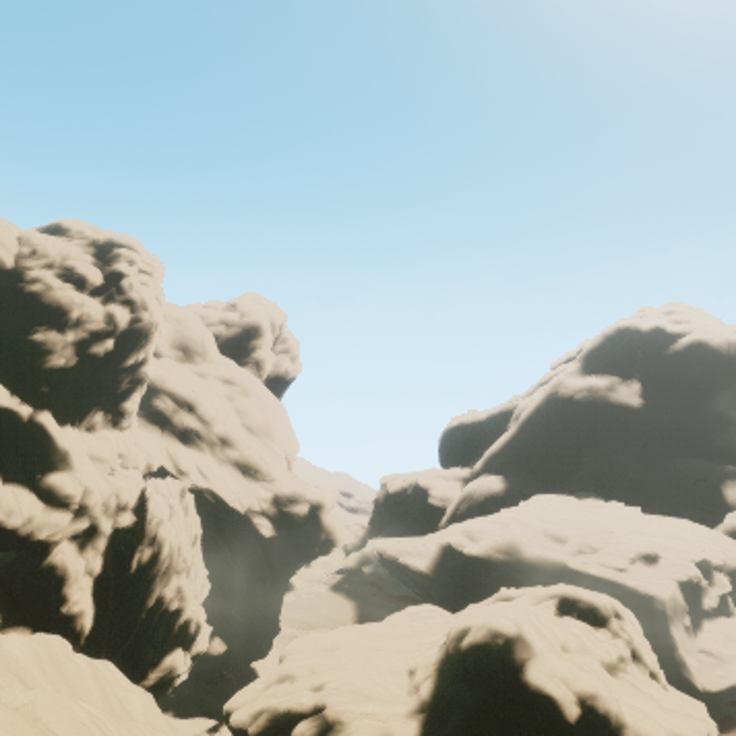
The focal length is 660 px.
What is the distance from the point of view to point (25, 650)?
17.2m

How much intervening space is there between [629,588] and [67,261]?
58.4 meters

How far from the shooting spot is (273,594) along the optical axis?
6687 centimetres

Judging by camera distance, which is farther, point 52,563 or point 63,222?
point 63,222

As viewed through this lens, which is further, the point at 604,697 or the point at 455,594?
the point at 455,594

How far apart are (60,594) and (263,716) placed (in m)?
14.0

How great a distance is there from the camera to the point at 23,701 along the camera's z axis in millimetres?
10892

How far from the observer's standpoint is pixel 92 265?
50.3 m

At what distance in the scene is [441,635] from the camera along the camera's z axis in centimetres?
4471

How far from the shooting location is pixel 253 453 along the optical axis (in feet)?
237

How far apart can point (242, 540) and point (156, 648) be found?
21513mm

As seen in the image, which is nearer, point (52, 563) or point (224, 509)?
point (52, 563)

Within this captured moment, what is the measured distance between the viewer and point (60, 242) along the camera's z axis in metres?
51.2

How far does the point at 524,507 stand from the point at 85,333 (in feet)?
186

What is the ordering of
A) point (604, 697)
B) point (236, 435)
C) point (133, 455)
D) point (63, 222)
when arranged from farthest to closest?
point (236, 435) > point (63, 222) > point (133, 455) > point (604, 697)

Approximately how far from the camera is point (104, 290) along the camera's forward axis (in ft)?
162

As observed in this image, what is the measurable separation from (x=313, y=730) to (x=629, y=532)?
51821 mm

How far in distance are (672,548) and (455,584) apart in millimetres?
21761

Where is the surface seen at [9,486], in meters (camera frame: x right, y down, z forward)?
(-22.65, 7.50, 38.90)

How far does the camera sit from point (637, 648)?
39239 mm

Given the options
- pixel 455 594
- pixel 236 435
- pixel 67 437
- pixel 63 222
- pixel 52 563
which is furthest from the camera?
pixel 455 594

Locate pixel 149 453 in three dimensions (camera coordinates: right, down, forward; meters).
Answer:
(-17.05, 6.60, 49.32)

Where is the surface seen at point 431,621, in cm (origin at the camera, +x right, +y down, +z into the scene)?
(390, 1758, 4839)
